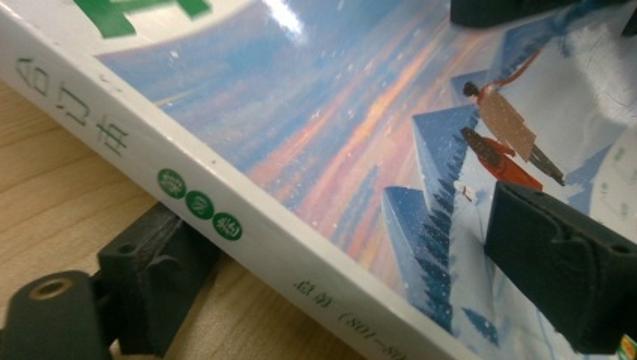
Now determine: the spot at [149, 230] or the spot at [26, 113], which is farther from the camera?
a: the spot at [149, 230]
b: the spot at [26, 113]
b
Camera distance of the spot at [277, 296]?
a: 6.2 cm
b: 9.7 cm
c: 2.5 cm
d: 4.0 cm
b
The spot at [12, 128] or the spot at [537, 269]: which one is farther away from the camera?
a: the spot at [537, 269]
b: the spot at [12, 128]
b
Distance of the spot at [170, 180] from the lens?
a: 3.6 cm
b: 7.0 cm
b
